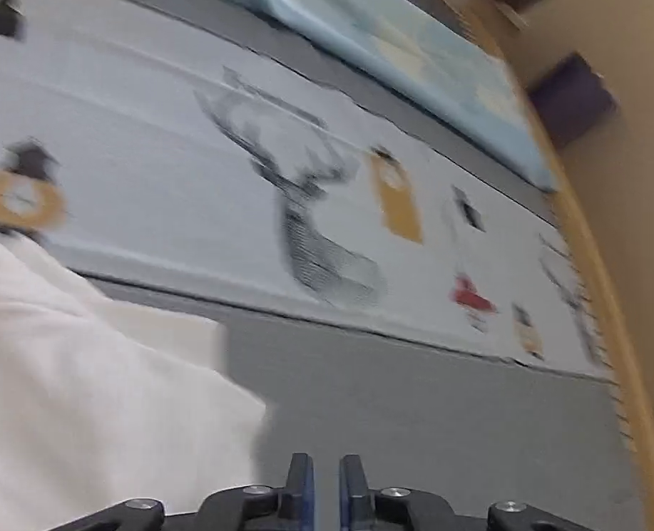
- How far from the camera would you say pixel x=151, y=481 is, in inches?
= 8.4
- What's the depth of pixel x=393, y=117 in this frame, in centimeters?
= 72.1
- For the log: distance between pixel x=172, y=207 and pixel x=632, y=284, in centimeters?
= 119.7
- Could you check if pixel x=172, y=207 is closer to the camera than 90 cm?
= Yes
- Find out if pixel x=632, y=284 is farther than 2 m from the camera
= No
